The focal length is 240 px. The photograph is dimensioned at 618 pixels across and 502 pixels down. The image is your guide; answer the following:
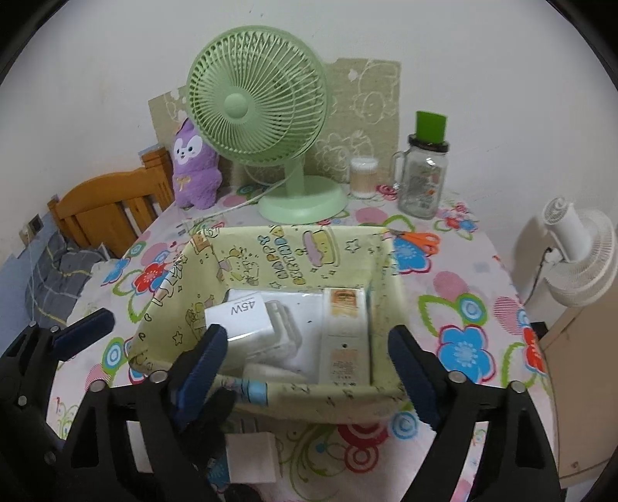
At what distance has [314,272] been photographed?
0.25m

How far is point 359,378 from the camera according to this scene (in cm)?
18.1

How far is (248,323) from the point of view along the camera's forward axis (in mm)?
188

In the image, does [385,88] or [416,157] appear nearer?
[416,157]

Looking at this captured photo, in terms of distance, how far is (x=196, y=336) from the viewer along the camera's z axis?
0.700 ft

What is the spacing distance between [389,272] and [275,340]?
0.358ft

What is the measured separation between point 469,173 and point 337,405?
57.2 cm

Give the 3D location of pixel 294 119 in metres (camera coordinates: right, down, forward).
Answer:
(-0.016, -0.177, 0.252)

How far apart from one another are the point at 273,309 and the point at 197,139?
413 millimetres

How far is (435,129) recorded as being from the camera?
283 millimetres

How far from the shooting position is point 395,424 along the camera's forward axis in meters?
0.17

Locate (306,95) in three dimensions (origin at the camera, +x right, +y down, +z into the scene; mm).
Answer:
(-1, -198, 229)

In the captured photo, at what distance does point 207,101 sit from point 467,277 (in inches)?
17.19

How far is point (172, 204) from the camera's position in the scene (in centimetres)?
53.2

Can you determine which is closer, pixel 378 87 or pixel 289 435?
pixel 289 435

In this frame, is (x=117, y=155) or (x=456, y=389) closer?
(x=456, y=389)

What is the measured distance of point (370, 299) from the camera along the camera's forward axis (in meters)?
0.23

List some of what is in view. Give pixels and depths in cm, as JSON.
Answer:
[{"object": "yellow printed fabric basket", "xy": [294, 247], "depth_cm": 23.3}, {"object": "green desk fan", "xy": [263, 116], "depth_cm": 24.7}, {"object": "flat white pack", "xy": [299, 325], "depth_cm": 24.7}, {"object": "orange label", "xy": [344, 301], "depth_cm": 24.0}]
